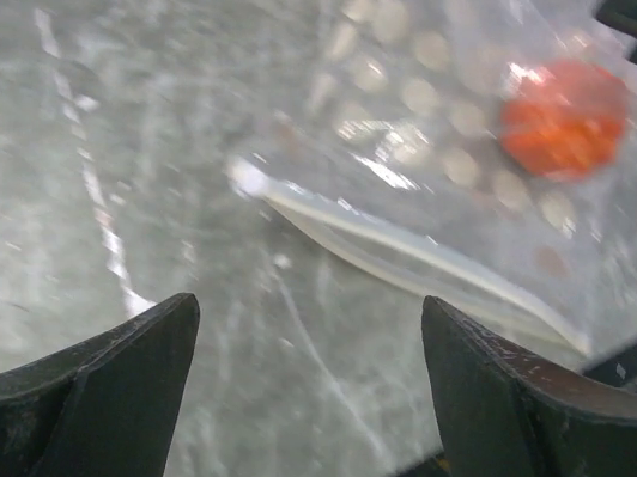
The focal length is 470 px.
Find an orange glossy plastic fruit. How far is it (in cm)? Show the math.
Pixel: (563, 123)
Edge pixels: (505, 104), (623, 134)
Apparent size = √((623 - 505)² + (134 - 104)²) = 122 px
Actual size ≈ 8.0 cm
Depth = focal length × actual size / apparent size = 470 × 8.0 / 122 = 30.8 cm
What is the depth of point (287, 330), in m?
0.262
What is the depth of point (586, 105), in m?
0.306
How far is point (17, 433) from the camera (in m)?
0.067
